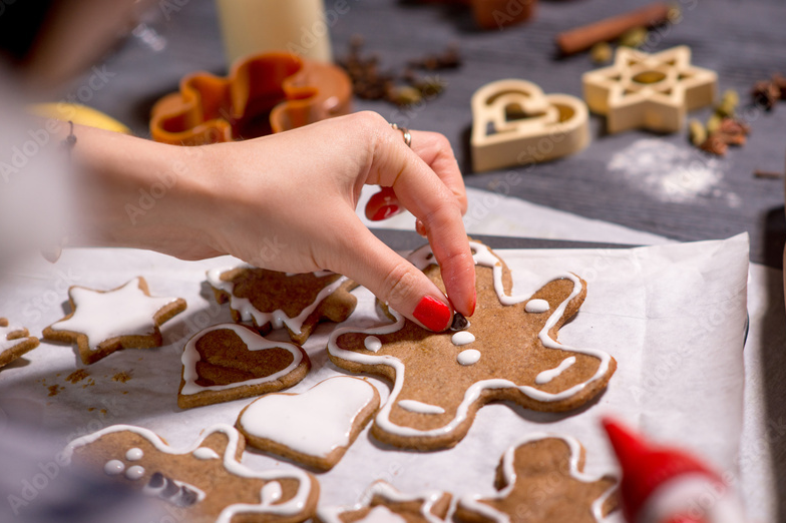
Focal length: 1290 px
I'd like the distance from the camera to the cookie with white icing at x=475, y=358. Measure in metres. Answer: 0.589 metres
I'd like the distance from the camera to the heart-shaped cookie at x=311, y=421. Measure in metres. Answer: 0.568 metres
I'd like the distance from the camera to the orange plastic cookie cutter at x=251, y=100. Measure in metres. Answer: 0.800 metres
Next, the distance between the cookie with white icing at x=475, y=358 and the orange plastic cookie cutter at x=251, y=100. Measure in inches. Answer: 11.6 inches
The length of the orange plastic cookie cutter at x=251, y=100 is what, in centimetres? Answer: 12.5 centimetres
